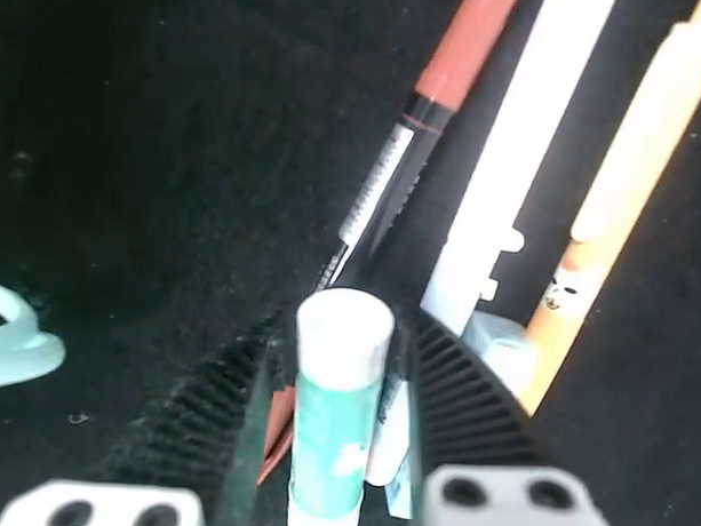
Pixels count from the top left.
How far away from the viewer does the white cap at (344, 341) sit (mm)? Digits only.

115

distance from camera to the cream pen at (620, 194) (mm)? Digits only.

124

Depth to the brown-orange pen at (439, 104), please. (in mm) Digits only.

114

What is the depth value of the white pen at (518, 161) (mm)? Digits only.

118

For this image, determine the depth of the spot at (630, 9). (in mm) Digits only.

114

